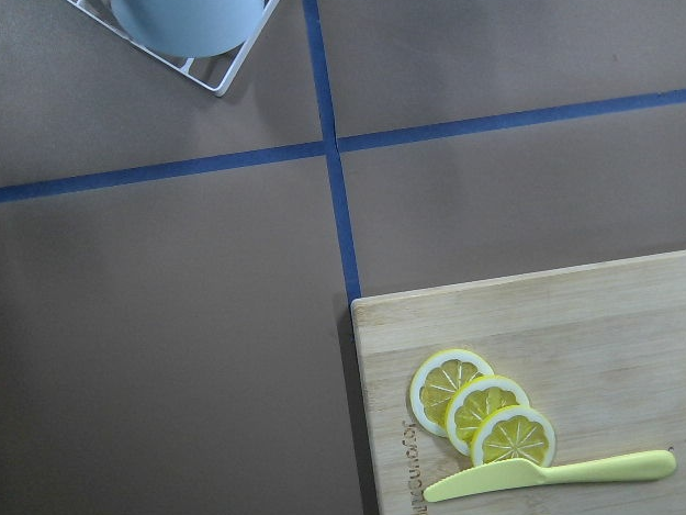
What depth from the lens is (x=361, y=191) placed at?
14.14 inches

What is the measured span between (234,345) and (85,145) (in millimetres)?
171

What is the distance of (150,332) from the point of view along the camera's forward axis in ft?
1.163

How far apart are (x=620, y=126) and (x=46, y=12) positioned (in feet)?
1.339

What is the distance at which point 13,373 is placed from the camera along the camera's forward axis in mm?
350

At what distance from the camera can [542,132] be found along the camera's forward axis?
1.195ft

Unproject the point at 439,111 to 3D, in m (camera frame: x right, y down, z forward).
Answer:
(0.068, -0.103, 0.360)

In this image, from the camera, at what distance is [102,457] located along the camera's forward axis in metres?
0.355

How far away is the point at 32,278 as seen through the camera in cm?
35.0

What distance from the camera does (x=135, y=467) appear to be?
35.6 centimetres

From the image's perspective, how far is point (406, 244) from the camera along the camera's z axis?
1.187ft

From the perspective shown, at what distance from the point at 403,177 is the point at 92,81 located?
223 millimetres

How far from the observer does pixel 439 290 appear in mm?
352

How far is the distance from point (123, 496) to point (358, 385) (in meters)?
0.182

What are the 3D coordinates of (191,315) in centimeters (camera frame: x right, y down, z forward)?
(-10.6, 4.1, 35.6)

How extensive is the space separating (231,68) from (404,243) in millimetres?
167

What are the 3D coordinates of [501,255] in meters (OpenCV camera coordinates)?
(0.113, -0.002, 0.365)

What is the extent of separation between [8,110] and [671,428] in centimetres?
51.2
